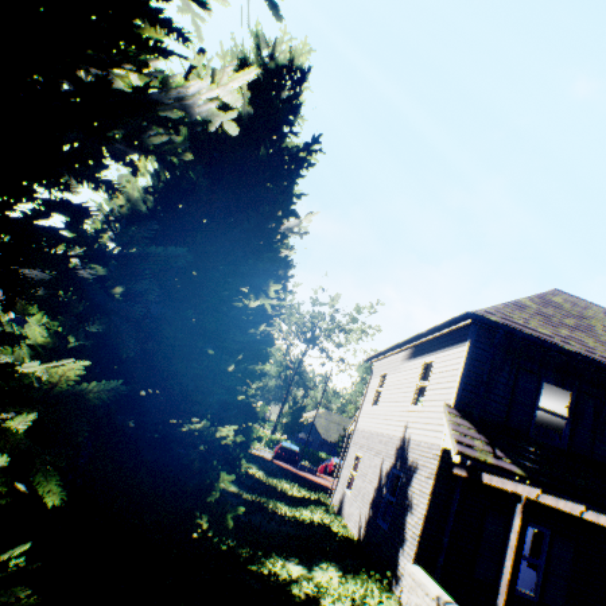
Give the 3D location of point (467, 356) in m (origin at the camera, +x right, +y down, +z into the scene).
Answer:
(4.28, 1.37, 11.03)

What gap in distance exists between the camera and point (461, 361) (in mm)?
11174

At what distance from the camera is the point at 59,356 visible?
19.3 feet

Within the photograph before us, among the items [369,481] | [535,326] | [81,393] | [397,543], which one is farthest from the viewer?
[369,481]

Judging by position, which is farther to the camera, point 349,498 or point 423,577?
point 349,498

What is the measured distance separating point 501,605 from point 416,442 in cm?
535

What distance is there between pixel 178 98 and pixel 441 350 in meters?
12.1

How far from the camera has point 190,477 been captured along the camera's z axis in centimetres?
544

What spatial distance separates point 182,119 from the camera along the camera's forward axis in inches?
89.5

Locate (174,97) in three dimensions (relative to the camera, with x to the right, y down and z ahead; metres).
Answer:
(-0.59, -0.95, 1.99)

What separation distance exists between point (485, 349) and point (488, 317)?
0.85 m

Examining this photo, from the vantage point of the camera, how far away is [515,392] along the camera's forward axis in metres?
10.9

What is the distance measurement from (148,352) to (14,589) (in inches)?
192

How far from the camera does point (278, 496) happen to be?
18.2 m

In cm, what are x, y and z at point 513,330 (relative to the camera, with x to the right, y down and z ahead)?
(541, 70, 1087)

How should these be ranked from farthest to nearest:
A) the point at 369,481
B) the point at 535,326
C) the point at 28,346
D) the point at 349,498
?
the point at 349,498, the point at 369,481, the point at 535,326, the point at 28,346

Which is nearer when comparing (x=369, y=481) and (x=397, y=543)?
(x=397, y=543)

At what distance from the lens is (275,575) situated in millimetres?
10284

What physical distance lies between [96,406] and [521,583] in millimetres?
16921

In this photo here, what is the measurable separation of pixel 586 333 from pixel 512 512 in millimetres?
6221

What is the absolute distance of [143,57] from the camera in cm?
277

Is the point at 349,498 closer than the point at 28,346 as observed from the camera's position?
No

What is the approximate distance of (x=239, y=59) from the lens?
768cm
